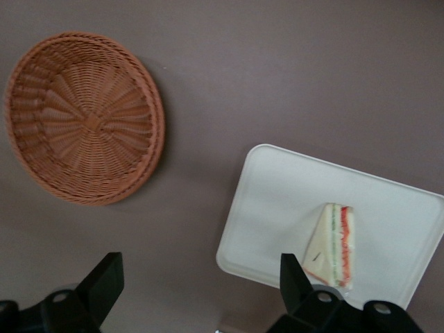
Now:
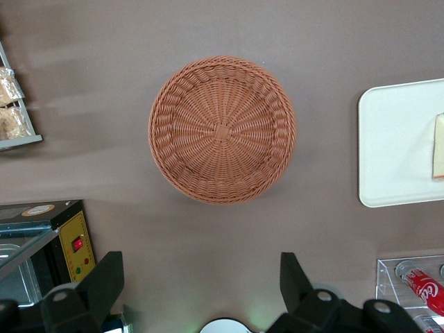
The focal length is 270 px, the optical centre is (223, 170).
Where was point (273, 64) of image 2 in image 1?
[174, 74]
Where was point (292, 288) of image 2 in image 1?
on the gripper
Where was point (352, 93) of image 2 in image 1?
[246, 140]
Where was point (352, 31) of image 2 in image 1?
[267, 75]
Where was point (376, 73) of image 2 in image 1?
[278, 130]
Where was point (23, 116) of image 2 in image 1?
out of view
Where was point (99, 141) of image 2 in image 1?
out of view
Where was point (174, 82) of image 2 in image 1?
[49, 44]
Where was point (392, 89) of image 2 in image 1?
[289, 154]
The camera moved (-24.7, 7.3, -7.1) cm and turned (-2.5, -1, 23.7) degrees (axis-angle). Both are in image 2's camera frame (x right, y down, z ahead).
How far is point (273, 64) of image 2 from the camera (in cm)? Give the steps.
In image 1: (174, 74)
Lens distortion: small
With the camera's turn undone = (174, 74) rotated by (2.5, 1, -23.7) degrees = (141, 89)
Shift in x = 141 − 273 = -132 px
Pixels from centre = 141 − 223 = -82 px
Depth = (focal length × move right − pixels from centre × move ahead) ÷ shift = (270 × (-24.7) − (-82) × (-7.1)) ÷ (-132) = (-6669 − 582.2) ÷ (-132) = -7251.2 ÷ (-132) = 54.9 cm
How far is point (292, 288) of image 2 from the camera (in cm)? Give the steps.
In image 1: it moves with the camera, so can't triangulate
Depth ≈ 12.0 cm
